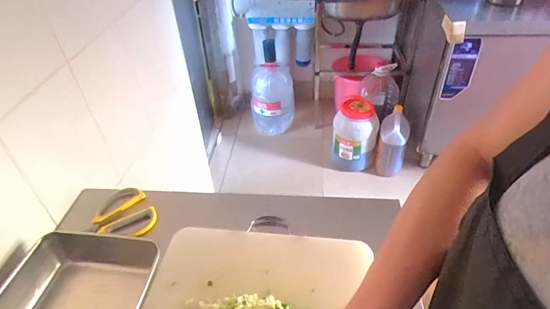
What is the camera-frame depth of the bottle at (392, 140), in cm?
176.5
